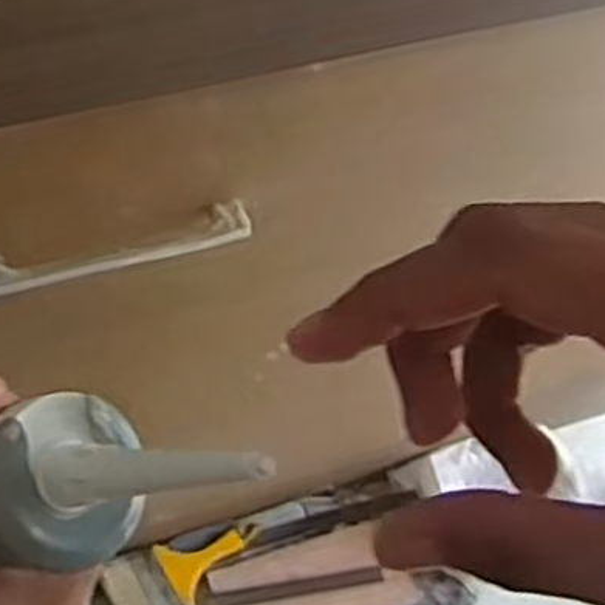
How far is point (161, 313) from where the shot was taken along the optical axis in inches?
29.75

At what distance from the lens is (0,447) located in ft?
0.869

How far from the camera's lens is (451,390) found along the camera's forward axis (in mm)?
238

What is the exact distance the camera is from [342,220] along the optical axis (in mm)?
785

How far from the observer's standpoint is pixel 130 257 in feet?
2.112

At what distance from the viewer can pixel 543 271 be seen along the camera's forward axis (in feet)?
0.656

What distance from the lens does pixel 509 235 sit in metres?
0.202

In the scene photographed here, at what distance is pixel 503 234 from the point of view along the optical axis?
0.203 meters

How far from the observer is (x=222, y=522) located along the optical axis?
1299 mm

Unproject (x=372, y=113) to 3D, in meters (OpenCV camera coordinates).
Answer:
(0.051, -0.143, 0.758)
